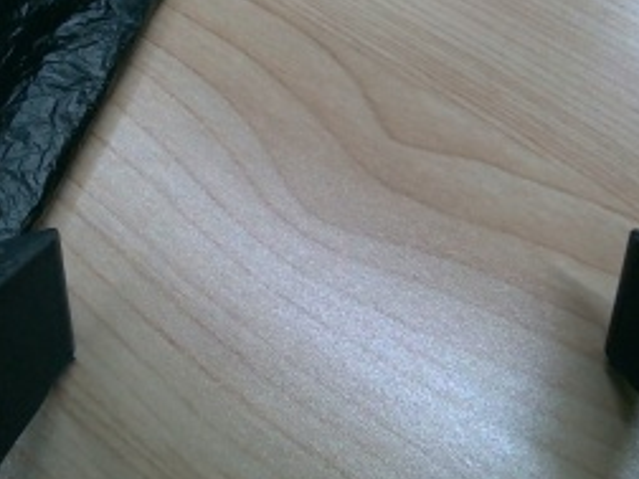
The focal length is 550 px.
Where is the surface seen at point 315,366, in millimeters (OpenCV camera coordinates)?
(-1, 23, 101)

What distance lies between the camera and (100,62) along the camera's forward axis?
0.122m

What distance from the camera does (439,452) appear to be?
9.8 centimetres

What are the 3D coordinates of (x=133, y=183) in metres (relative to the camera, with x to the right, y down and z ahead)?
(-0.039, -0.012, 0.113)

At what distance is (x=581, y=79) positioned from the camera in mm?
128

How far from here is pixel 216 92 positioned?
122 millimetres

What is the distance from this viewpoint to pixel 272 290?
0.349 ft

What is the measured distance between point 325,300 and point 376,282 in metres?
0.011

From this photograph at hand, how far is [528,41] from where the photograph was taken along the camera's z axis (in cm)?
13.1

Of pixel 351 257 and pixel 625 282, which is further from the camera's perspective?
pixel 351 257

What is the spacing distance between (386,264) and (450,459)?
3.6 centimetres

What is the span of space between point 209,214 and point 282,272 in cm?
2.0

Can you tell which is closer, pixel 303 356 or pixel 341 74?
pixel 303 356

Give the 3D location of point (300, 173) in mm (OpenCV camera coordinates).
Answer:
(-4, -14, 116)

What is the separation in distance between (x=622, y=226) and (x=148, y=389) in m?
0.098

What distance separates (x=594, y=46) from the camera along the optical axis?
131mm

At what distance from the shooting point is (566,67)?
129mm

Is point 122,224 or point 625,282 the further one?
point 122,224

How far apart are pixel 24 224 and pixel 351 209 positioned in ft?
0.215

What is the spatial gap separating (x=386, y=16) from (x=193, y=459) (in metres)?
0.106

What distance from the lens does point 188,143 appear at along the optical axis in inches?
4.62
